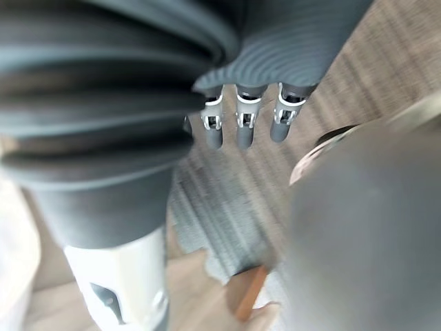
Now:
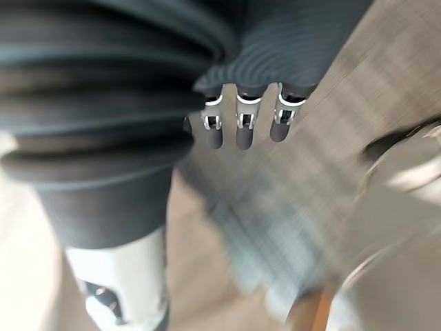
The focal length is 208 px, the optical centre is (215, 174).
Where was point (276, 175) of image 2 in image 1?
[240, 151]
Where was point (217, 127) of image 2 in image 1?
on the gripper
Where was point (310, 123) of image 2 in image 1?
hidden
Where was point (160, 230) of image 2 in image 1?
on the gripper
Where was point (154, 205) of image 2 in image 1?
on the gripper
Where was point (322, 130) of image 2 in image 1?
hidden
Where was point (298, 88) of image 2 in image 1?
on the gripper
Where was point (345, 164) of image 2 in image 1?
[304, 149]
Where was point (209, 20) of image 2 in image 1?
on the gripper
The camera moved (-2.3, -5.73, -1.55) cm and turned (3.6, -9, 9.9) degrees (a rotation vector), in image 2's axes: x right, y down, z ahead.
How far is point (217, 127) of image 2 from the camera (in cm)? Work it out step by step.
In image 1: it moves with the camera, so can't triangulate
Depth: about 16.9 cm
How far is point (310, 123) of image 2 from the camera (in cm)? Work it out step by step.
In image 1: hidden, so can't triangulate
Depth: about 58.8 cm
